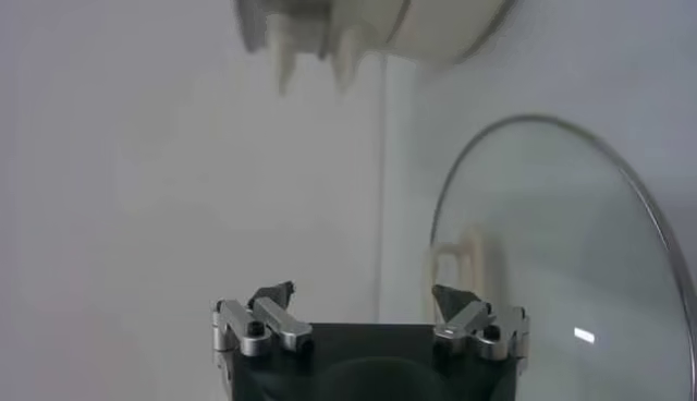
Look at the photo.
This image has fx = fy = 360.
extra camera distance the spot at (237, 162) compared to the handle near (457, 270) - 22.7 centimeters.
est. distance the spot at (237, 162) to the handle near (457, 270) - 41.2 centimeters.
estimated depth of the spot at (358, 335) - 16.1 centimeters.
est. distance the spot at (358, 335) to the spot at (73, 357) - 67.0 centimeters.
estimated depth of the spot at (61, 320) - 58.9 centimeters.
